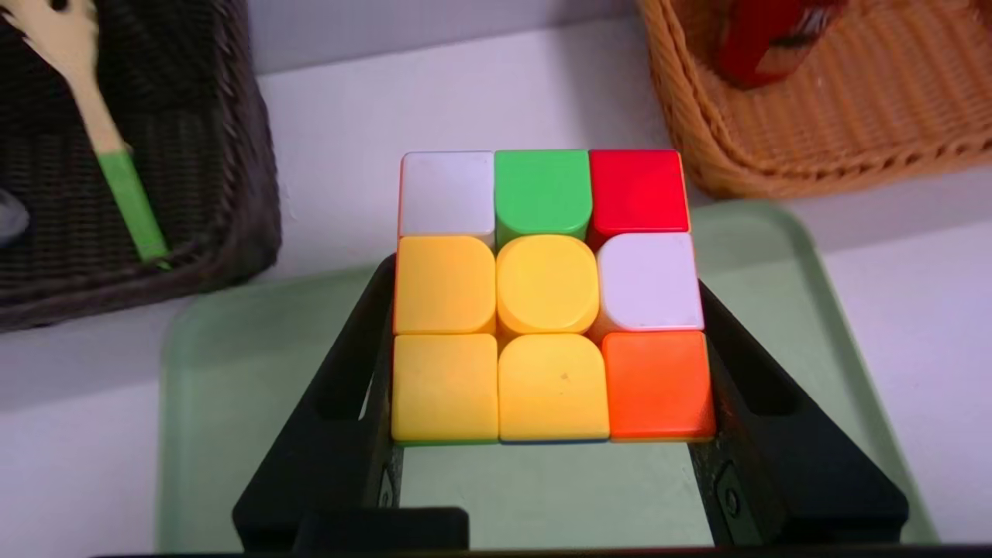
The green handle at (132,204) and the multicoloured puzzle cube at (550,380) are 27 cm apart.
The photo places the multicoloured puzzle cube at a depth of 9 cm.
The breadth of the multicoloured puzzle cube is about 6 cm.
